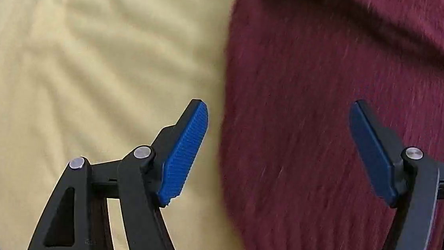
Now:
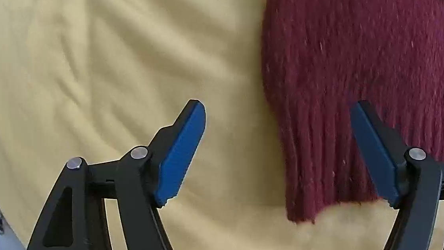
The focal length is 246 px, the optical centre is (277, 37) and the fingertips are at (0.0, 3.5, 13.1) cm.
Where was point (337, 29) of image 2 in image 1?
[299, 149]
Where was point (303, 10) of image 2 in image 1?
[260, 139]
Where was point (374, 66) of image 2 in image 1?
[341, 178]
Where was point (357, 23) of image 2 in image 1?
[321, 138]
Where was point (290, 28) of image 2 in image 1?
[245, 162]
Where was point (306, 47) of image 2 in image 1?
[263, 178]
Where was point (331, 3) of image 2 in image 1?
[292, 122]
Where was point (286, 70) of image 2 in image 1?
[244, 203]
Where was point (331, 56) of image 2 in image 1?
[292, 180]
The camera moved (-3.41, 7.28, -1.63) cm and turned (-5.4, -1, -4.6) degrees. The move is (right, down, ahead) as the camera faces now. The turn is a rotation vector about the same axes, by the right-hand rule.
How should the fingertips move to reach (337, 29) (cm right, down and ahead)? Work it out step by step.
Same point in image 1: (299, 149)
Lens distortion: too large to triangulate
Depth ~ 18.5 cm
Right of the camera ~ 4.7 cm
Down from the camera ~ -0.7 cm
Offset = (right, down, depth) - fingertips = (4.7, -0.7, 18.5) - (0.0, 3.5, 13.1) = (4.7, -4.2, 5.4) cm
Is that point where the fingertips would close? no
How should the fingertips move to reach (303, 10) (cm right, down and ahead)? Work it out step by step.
Same point in image 1: (260, 139)
Lens distortion: small
With the camera's turn undone = (260, 139) rotated by (5.4, 1, 4.6) degrees = (258, 111)
Shift in y = 111 - 10 = 101 px
Pixels from centre = 111 - 37 = 74 px
Depth = (focal length * move down - pixels from centre * move ahead) / shift = (246 * 7.28 - 74 * (-1.63)) / 101 = (1790.88 - (-120.62)) / 101 = 1911.5 / 101 = 18.9 cm
Right of the camera = (x - centre x) * depth / focal length = (303 - 277) * 18.9 / 246 = 2.0 cm
Down from the camera = (y - centre y) * depth / focal length = (10 - 37) * 18.9 / 246 = -2.1 cm
Offset = (right, down, depth) - fingertips = (2.0, -2.1, 18.9) - (0.0, 3.5, 13.1) = (2.0, -5.6, 5.8) cm
Is that point where the fingertips would close? no
